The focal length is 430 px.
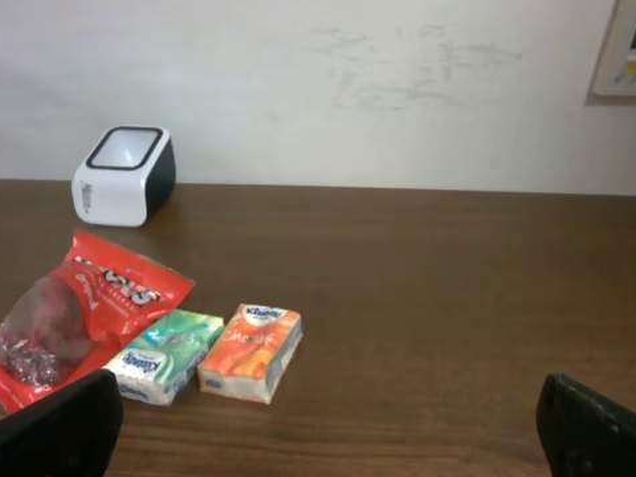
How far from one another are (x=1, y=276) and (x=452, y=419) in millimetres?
435

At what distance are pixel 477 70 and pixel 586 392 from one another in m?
0.531

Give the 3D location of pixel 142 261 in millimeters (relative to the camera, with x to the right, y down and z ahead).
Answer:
(-144, 19, 356)

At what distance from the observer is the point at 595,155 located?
0.573 metres

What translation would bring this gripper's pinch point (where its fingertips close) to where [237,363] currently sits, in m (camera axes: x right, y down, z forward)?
(-0.056, 0.050, 0.197)

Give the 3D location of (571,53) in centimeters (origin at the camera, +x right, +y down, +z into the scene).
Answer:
(30.9, -22.5, 51.1)

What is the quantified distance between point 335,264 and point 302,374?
0.497 feet

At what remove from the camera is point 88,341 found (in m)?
0.315

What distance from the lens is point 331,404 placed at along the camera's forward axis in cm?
29.4

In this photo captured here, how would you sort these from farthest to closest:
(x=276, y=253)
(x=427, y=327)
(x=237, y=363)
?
(x=276, y=253) → (x=427, y=327) → (x=237, y=363)

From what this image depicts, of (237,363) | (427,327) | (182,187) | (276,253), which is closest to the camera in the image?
(237,363)

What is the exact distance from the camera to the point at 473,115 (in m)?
0.558

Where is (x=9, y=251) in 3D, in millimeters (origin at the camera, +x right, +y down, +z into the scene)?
(-332, 14, 467)

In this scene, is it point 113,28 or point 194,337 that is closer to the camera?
point 194,337

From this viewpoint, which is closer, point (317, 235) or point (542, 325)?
point (542, 325)

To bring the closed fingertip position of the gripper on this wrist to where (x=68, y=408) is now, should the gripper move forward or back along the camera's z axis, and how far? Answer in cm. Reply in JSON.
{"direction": "back", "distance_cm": 1.8}

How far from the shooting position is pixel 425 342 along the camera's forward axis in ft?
1.139

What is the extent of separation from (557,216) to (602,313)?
199 millimetres

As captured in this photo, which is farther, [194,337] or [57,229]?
[57,229]

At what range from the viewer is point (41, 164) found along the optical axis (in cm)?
63.5

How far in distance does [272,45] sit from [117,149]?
228mm

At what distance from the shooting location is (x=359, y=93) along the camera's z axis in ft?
1.816

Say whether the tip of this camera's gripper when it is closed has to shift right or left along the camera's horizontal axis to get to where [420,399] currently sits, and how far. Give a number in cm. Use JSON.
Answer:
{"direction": "right", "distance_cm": 7.0}

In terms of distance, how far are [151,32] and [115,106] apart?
11.4 centimetres

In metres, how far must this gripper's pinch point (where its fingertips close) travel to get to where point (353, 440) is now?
0.200

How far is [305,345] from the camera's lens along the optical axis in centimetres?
34.4

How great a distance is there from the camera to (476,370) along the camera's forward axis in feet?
1.051
